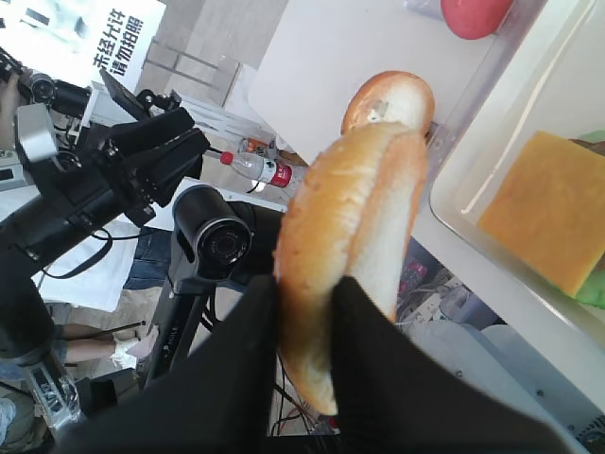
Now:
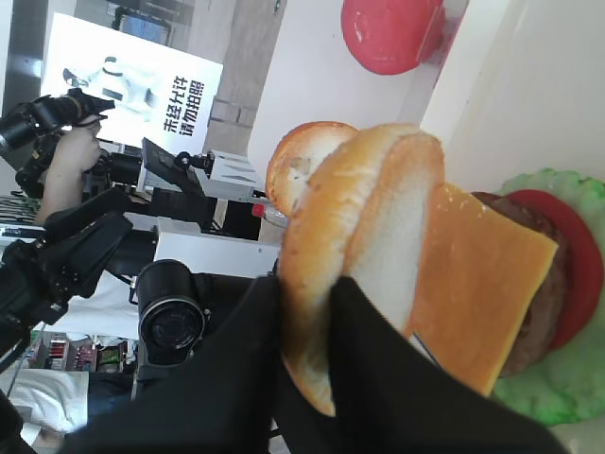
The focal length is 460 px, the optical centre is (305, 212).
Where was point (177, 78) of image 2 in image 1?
[113, 11]
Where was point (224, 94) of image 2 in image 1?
[161, 36]
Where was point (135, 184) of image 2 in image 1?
[80, 118]
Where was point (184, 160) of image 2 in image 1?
[148, 98]
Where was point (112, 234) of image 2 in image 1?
[191, 150]
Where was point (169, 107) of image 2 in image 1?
[102, 41]
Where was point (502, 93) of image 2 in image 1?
[568, 68]
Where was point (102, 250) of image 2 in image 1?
[179, 165]
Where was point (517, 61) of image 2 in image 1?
[585, 45]
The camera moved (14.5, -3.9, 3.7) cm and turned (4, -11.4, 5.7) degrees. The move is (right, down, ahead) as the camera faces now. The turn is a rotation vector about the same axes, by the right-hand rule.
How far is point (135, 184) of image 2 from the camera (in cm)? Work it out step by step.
Same point in image 1: (80, 118)
Lens distortion: small
With the camera's turn undone = (80, 118) rotated by (-4, 11.4, -5.7) degrees = (180, 173)
Shift in x = 180 - 135 = 45 px
Pixels from centre = 180 - 305 = -125 px
Depth = (focal length · move right - pixels from centre · move ahead) / shift = (460 · 14.5 - (-125) · 3.7) / 45 = (6670 - (-462.5)) / 45 = 7132.5 / 45 = 158.5 cm
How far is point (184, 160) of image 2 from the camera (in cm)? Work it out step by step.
Same point in image 1: (148, 98)
Lens distortion: small
With the camera's turn undone = (148, 98) rotated by (-4, 11.4, -5.7) degrees = (238, 147)
Shift in x = 238 - 184 = 54 px
Pixels from centre = 238 - 305 = -67 px
Depth = (focal length · move right - pixels from centre · move ahead) / shift = (460 · 14.5 - (-67) · 3.7) / 54 = (6670 - (-247.9)) / 54 = 6917.9 / 54 = 128.1 cm
